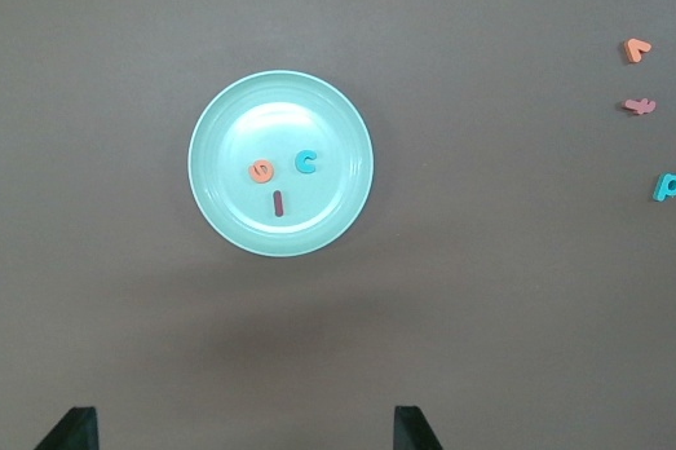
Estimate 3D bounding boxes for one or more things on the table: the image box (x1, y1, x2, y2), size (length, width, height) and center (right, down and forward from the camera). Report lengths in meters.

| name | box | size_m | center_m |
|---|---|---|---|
| blue plate | [189, 71, 374, 257] | [0.193, 0.192, 0.021] | [-0.063, -0.065, 0.544] |

